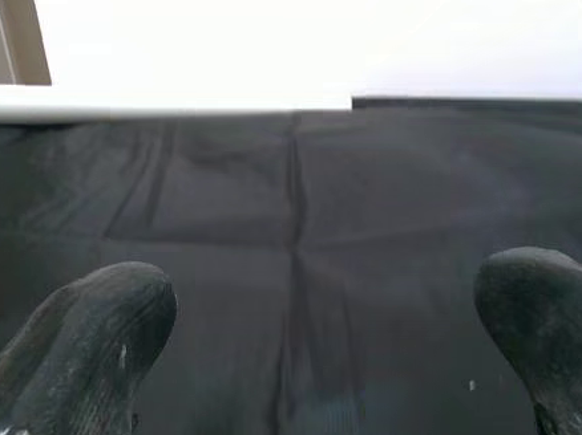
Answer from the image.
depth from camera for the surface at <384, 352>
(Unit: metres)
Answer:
Around 0.220 m.
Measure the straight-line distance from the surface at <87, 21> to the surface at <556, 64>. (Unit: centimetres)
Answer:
Approximately 45.6 cm.
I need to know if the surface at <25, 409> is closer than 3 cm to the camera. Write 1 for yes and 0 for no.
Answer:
0
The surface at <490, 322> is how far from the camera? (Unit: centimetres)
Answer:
Approximately 9.9 cm.
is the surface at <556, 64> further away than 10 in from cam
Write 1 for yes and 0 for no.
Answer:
1
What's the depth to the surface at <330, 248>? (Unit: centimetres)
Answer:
Somewhere near 29.2 cm.
